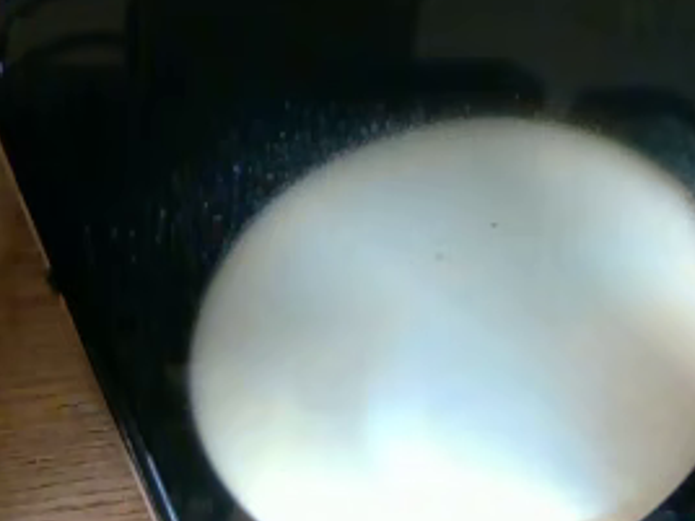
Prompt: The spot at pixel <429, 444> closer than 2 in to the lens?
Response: no

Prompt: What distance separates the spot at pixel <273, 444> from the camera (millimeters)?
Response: I'd say 87 mm.

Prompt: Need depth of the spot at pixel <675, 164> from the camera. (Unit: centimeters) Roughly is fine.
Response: The spot at pixel <675, 164> sits about 8 cm away.

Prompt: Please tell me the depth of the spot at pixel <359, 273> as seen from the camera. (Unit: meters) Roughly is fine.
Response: About 0.08 m.

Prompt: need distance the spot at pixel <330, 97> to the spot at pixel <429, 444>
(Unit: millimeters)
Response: ~37 mm

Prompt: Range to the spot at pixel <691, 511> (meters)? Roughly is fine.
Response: The depth is 0.09 m.

